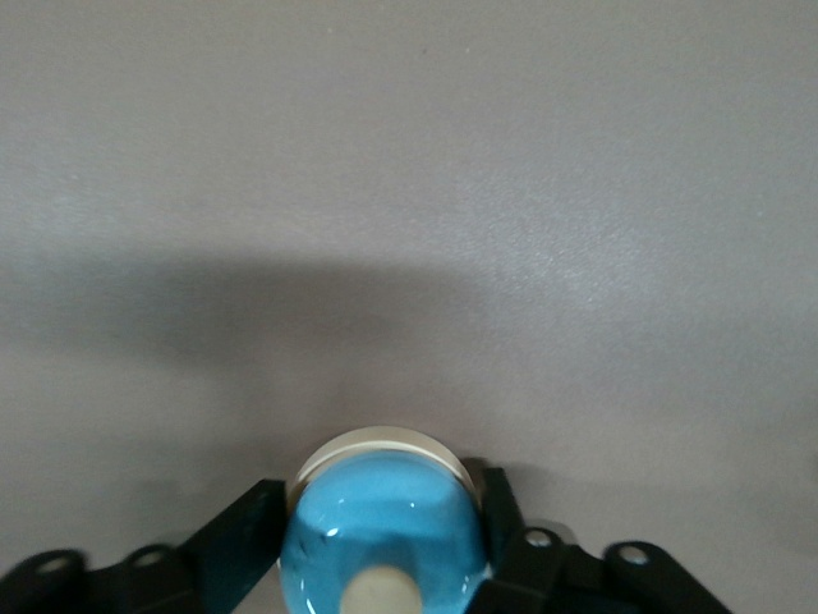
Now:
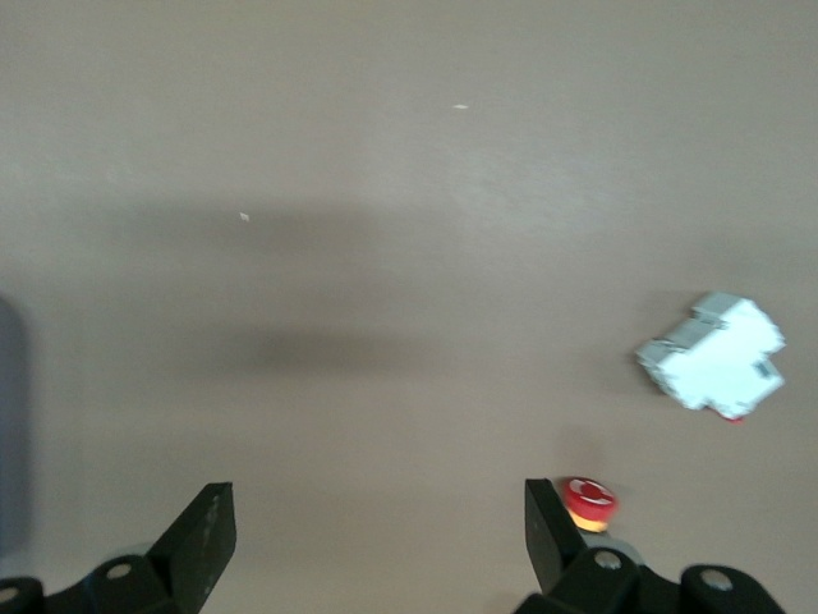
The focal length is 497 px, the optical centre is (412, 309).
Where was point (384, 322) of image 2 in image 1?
[252, 346]
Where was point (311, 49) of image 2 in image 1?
out of view
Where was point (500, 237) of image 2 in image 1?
[537, 159]
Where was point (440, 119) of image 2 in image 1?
out of view
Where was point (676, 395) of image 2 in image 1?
out of view
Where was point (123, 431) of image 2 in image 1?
out of view
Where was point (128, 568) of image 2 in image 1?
on the gripper
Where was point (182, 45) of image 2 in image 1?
out of view
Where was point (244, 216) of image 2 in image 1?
out of view
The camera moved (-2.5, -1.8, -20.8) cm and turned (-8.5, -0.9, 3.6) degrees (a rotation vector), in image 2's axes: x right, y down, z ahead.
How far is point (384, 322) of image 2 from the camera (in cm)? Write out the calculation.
In image 1: (252, 346)
Lens distortion: small
With the camera's turn undone = (252, 346) rotated by (8.5, 0.9, -3.6) degrees = (261, 282)
Shift in x = 261 − 384 = -123 px
Pixels from centre = 261 − 412 = -151 px
Depth = (focal length × move right − pixels from centre × move ahead) ÷ shift = (497 × (-2.5) − (-151) × (-20.8)) ÷ (-123) = (-1242.5 − 3140.8) ÷ (-123) = -4383.3 ÷ (-123) = 35.6 cm
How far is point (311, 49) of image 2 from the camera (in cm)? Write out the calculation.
In image 1: out of view, so can't triangulate
Estimated depth ≈ 32.1 cm
